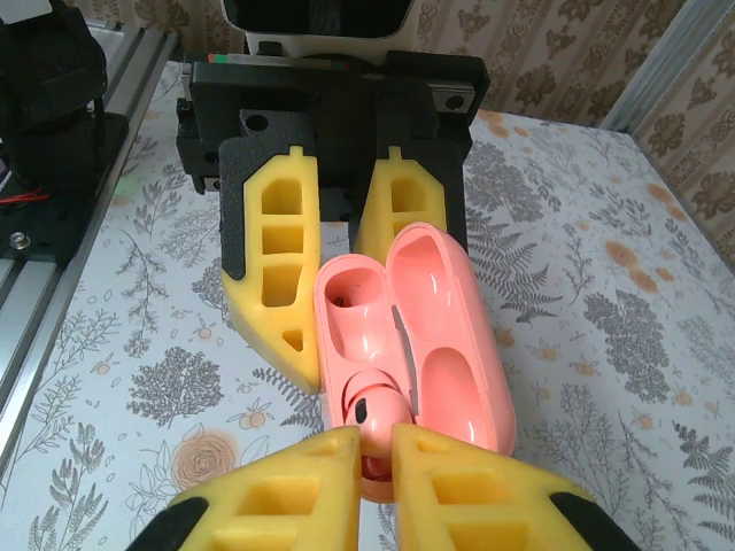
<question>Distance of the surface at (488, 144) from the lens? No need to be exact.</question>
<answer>About 0.61 m</answer>
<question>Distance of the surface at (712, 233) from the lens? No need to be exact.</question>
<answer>About 0.62 m</answer>
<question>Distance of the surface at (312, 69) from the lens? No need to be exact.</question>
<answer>About 0.13 m</answer>
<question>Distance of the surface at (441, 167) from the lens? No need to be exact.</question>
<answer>About 0.13 m</answer>
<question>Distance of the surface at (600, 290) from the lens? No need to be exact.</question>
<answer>About 0.48 m</answer>
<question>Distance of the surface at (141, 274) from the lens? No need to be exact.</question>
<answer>About 0.37 m</answer>
